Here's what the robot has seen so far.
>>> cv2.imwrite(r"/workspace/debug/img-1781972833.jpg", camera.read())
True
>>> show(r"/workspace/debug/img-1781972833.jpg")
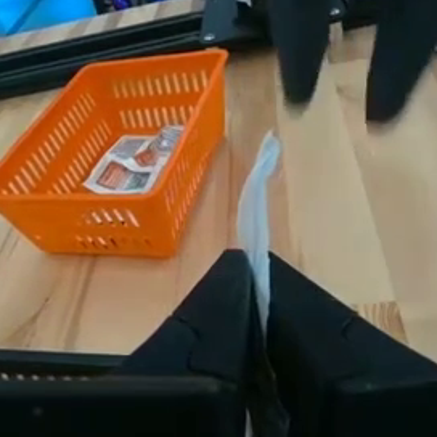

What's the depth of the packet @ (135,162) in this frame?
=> 364 mm.
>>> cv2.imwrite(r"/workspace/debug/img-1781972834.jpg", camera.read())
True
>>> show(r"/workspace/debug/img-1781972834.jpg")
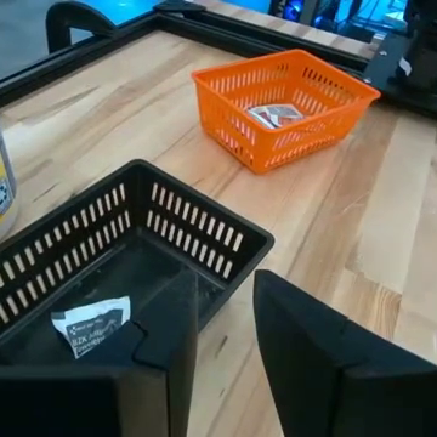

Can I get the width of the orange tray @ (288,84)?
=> 175 mm.
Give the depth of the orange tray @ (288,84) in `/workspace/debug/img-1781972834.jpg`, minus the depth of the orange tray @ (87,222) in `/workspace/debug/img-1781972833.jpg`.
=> 172 mm.
